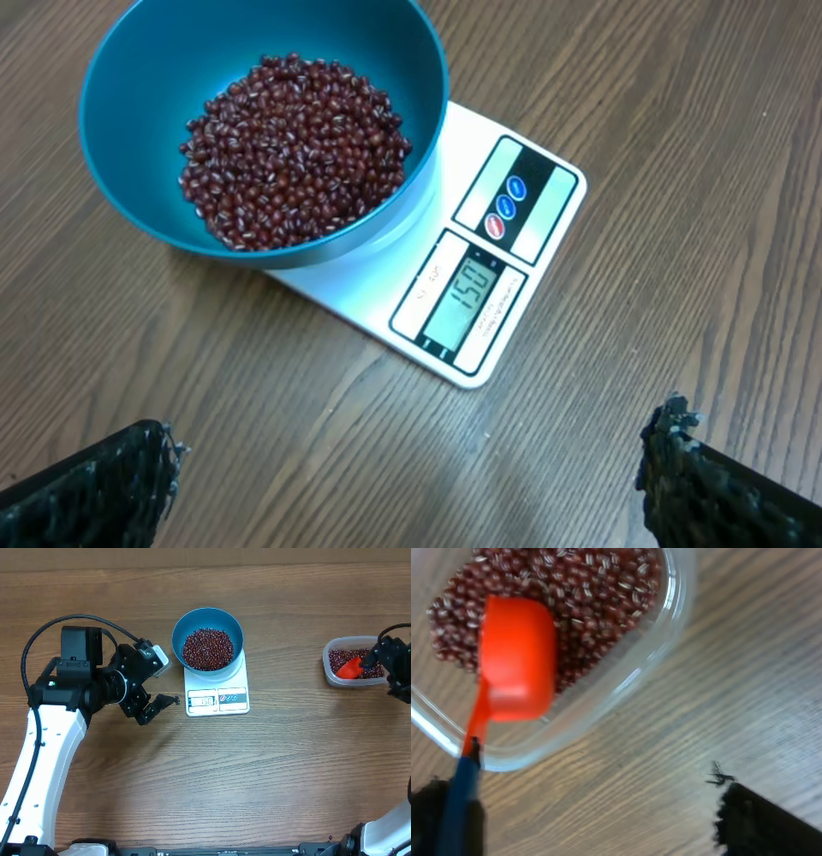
Does the robot need to move its hand up or down, as its camera sees things, to point at the orange scoop @ (518, 660)?
up
Approach-axis distance from fingertips to the orange scoop @ (518, 660), please. Use m. Number only.
0.059
Operator check: the orange scoop @ (518, 660) left or right of TCP?
left
